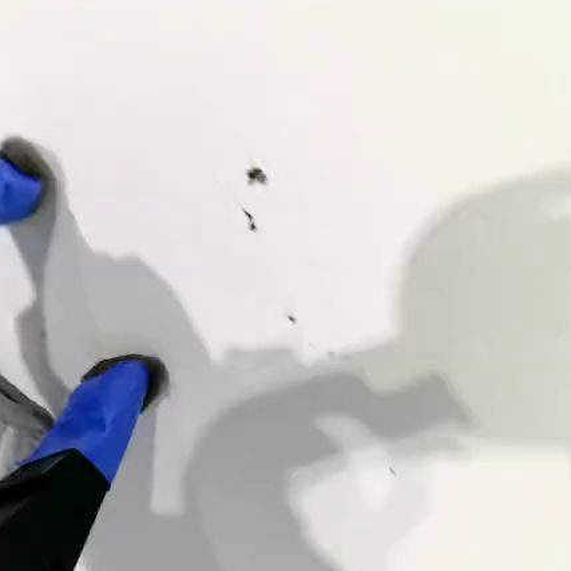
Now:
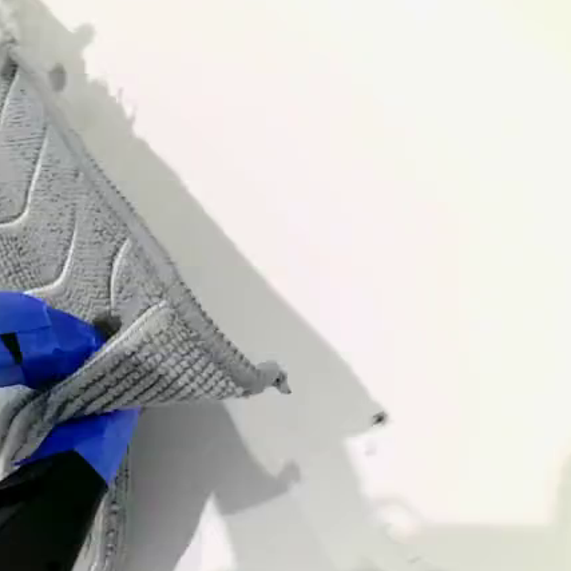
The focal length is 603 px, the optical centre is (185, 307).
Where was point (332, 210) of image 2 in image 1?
out of view
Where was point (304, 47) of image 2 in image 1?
out of view
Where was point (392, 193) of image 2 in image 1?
out of view
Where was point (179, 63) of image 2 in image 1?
out of view
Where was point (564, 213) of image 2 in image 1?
out of view
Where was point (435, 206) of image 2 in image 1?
out of view
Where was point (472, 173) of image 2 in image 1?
out of view
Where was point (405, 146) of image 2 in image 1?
out of view
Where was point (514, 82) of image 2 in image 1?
out of view
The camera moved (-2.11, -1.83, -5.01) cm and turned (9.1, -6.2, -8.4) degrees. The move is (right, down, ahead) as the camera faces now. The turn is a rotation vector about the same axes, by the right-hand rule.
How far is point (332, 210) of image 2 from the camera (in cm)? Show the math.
Match in image 1: out of view, so can't triangulate
Estimated depth ~ 16.8 cm
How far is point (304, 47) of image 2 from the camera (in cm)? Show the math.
Match in image 1: out of view, so can't triangulate
Estimated depth ~ 16.7 cm
